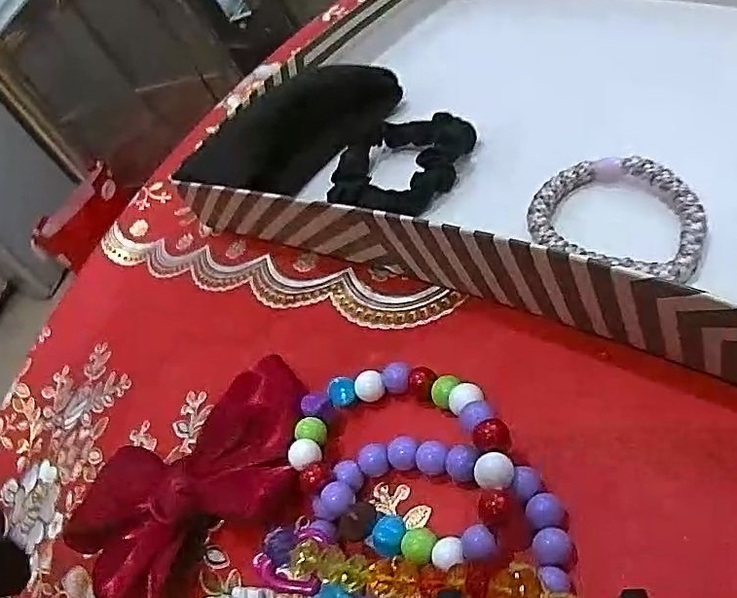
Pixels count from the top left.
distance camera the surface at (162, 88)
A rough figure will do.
Roughly 60 in

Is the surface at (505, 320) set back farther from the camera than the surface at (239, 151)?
No

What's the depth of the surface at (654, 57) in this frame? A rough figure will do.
Roughly 9 in

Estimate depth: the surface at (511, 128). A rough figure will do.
Roughly 9 in

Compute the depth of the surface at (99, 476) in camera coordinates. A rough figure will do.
Roughly 8 in

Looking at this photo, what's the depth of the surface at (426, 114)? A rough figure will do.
Roughly 11 in

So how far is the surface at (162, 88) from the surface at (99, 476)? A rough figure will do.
Roughly 61 in

